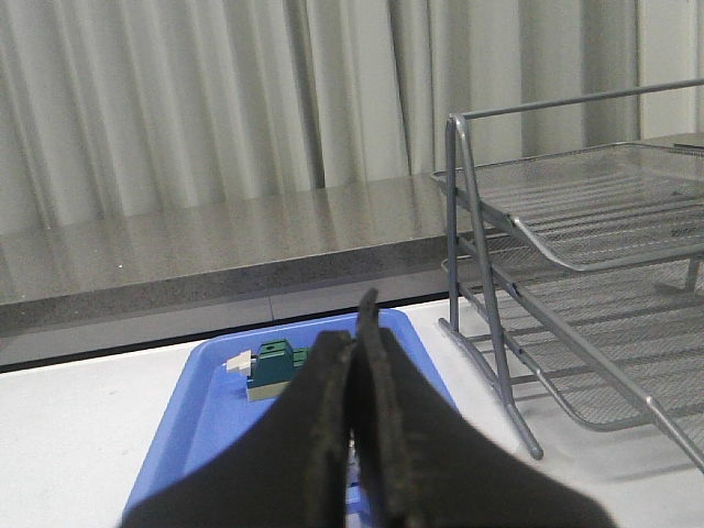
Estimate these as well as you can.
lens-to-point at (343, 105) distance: 1.2 m
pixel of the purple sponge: Not in this picture
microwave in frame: No
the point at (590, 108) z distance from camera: 1.3 m
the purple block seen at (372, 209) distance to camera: No purple block in this image
